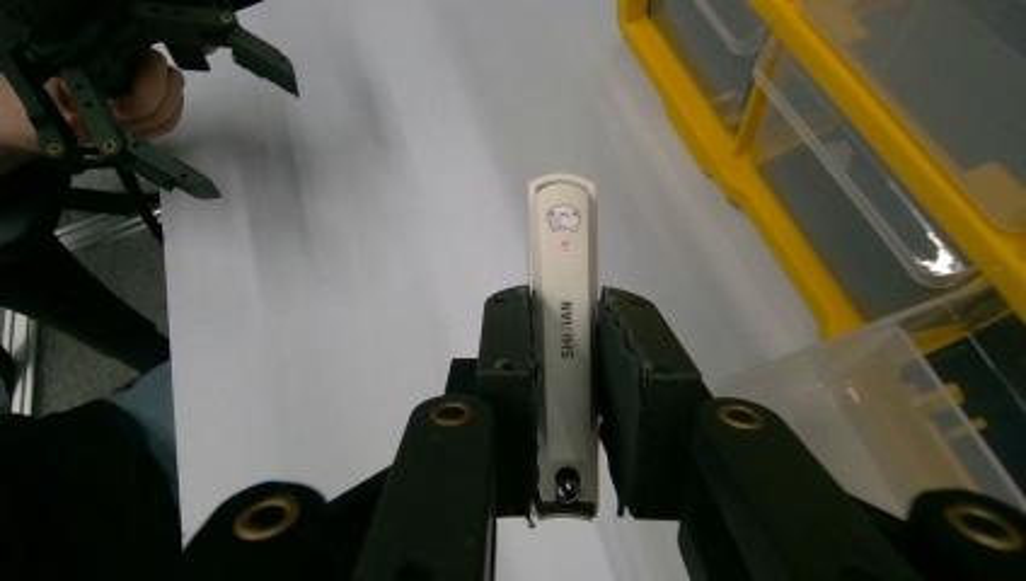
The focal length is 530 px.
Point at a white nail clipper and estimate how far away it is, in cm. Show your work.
Pixel: (560, 194)
Opposite edges: (561, 175), (564, 514)
Apparent size = √((564 − 561)² + (514 − 175)²) = 339 px
Physical size ≈ 5.9 cm
Distance from the camera = focal length × physical size ÷ apparent size = 530 × 5.9 ÷ 339 = 9.2 cm
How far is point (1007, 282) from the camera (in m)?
0.154
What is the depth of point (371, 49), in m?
0.406
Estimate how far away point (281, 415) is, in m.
0.299
